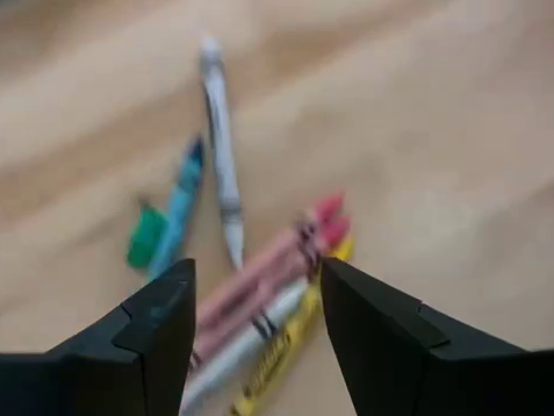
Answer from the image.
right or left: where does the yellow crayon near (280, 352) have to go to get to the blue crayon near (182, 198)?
left
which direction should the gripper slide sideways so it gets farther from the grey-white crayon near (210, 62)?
right
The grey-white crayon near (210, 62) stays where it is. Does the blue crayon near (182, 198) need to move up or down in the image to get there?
up
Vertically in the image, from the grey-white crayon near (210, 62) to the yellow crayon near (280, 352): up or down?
down
